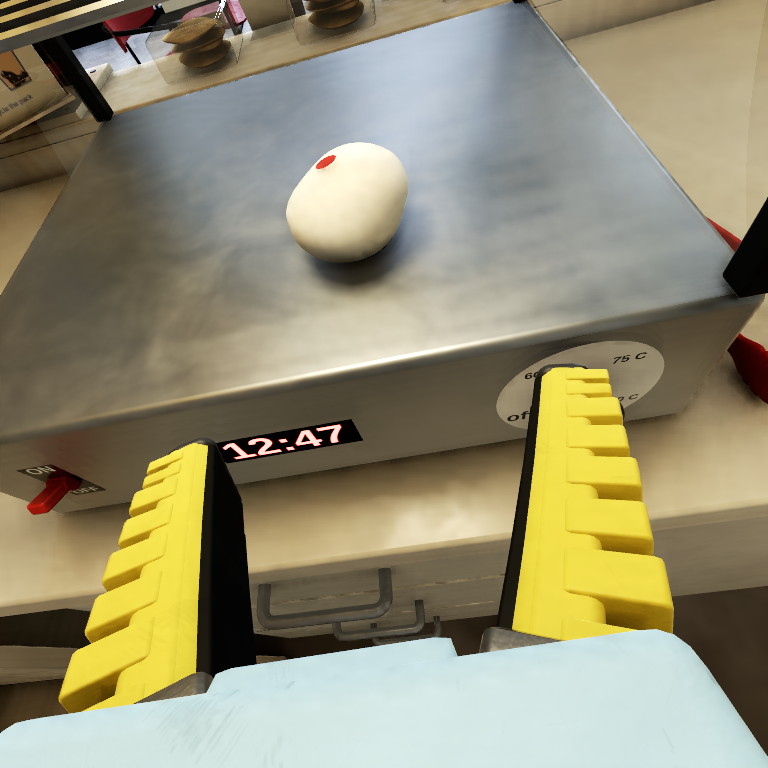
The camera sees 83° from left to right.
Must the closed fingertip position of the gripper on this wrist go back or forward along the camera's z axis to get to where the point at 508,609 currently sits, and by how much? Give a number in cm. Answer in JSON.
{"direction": "back", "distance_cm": 7.6}

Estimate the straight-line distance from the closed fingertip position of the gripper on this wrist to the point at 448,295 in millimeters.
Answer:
110

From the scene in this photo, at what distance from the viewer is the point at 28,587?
0.303 meters

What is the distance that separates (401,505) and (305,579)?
0.196 meters

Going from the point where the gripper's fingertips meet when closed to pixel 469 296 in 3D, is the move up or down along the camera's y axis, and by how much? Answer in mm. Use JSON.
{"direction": "up", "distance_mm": 63}

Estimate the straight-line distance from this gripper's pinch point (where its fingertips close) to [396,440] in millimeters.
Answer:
132

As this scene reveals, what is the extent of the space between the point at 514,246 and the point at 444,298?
0.050 m

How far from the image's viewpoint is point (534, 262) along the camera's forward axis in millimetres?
222

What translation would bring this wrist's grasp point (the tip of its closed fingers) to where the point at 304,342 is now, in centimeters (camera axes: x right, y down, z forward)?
(-4.0, -4.1, 8.5)

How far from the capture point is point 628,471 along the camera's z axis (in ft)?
0.258

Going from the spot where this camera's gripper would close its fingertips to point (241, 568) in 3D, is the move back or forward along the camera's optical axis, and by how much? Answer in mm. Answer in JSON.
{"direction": "back", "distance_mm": 28}

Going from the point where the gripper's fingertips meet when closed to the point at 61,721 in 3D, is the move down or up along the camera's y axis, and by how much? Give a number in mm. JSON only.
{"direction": "down", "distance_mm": 20}

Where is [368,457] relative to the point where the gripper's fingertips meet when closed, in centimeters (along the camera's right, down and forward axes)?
(-0.9, 3.0, 14.8)

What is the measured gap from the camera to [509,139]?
285 millimetres

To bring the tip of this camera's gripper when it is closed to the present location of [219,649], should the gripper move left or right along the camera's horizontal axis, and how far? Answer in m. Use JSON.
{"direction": "left", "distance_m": 0.026}

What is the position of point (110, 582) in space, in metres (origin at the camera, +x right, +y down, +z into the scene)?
(-0.055, 0.040, 0.086)

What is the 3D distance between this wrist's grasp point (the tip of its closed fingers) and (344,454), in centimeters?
14.6

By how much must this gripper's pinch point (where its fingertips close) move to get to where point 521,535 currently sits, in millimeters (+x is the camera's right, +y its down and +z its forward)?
(26, 7, -65)

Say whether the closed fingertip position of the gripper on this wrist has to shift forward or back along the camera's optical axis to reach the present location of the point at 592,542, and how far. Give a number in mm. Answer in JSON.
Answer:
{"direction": "back", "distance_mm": 72}

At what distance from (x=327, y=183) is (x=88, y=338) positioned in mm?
175
